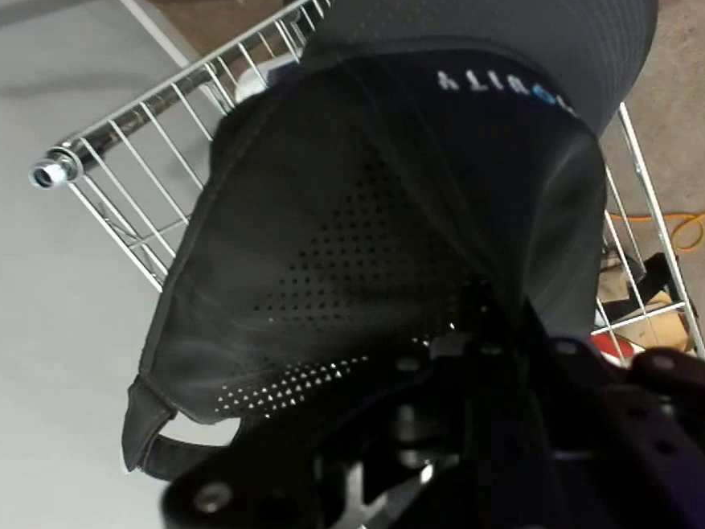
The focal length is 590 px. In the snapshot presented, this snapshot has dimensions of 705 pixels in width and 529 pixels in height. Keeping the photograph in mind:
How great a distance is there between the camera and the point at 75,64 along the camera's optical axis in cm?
108.0

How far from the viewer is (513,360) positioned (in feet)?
0.42

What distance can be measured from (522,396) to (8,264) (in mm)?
806

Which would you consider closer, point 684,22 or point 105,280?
point 105,280

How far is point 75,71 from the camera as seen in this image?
1.07 m

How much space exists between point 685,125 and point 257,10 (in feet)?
3.30

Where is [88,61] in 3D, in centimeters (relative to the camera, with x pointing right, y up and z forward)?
(-47.8, 36.9, 111.4)

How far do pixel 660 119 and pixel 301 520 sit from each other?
4.871ft

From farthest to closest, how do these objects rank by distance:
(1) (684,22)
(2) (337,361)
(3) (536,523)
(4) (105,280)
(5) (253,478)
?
(1) (684,22)
(4) (105,280)
(2) (337,361)
(5) (253,478)
(3) (536,523)

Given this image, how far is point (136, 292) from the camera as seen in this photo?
89.8 cm

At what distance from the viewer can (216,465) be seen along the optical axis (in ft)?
0.31

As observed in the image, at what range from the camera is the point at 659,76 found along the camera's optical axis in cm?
128.6

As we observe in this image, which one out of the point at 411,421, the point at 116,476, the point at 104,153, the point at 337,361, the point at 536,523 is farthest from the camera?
the point at 116,476

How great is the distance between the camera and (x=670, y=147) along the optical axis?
1358 millimetres

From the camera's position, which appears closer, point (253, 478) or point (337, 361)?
point (253, 478)

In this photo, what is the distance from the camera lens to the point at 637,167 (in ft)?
1.33

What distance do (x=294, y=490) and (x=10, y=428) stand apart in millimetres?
689

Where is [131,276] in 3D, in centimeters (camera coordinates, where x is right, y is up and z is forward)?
(-32.9, -1.9, 90.6)

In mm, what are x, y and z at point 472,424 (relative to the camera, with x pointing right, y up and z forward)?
(20, -26, 94)

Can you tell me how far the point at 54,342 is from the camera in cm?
75.2

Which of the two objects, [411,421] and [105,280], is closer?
[411,421]

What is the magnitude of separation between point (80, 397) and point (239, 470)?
0.73 m

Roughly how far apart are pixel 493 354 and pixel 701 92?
1441mm
